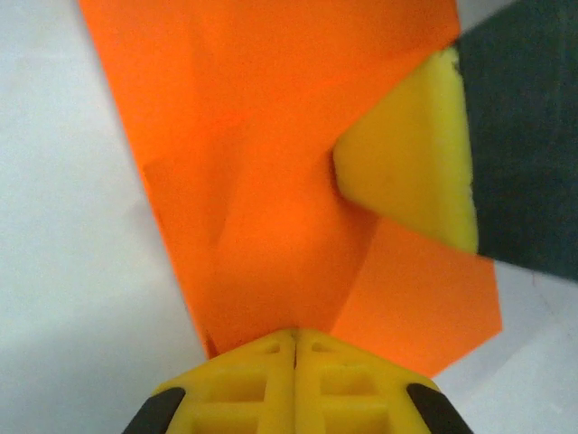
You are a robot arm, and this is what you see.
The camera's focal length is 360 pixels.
[request] From the camera, how far is the spot at pixel 109,58?
[reply] roughly 2.8 in
[request] Let me know the depth of the paper at pixel 272,181.
[reply] roughly 3.4 in
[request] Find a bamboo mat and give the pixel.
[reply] I'd need a view that shows the bamboo mat, and this one doesn't.
